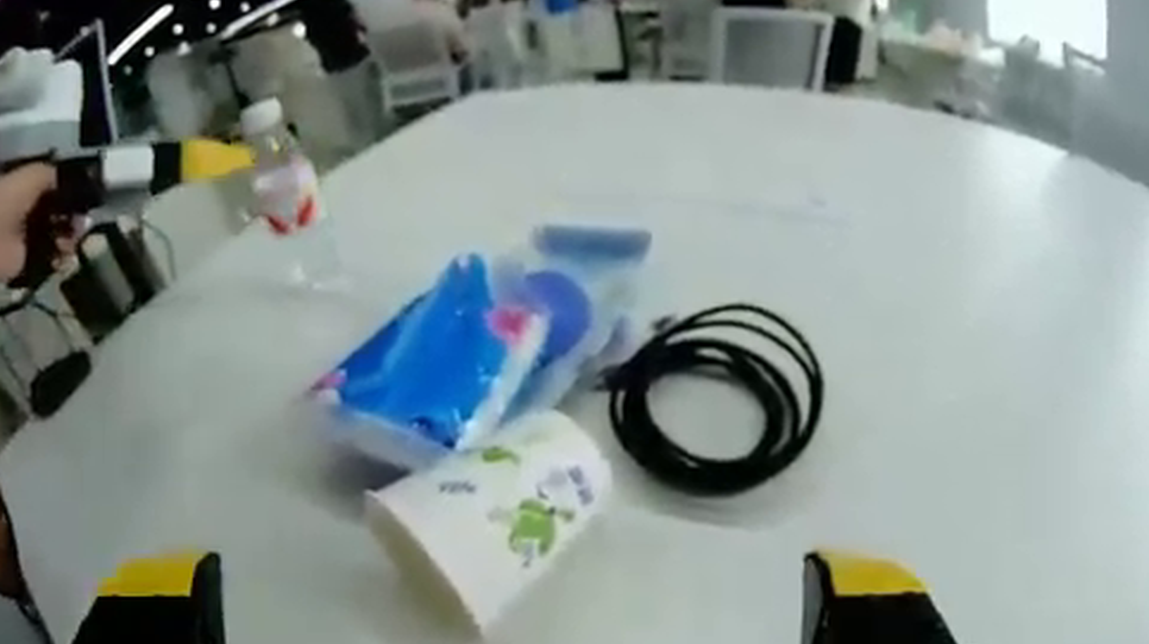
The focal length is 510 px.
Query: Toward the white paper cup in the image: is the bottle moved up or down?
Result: Down.
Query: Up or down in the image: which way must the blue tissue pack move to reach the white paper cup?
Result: Down.
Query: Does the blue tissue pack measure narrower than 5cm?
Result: No.
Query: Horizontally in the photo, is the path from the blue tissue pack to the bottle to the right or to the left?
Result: Left.
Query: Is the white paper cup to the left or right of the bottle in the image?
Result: Right.
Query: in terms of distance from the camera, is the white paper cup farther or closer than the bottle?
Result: Closer.
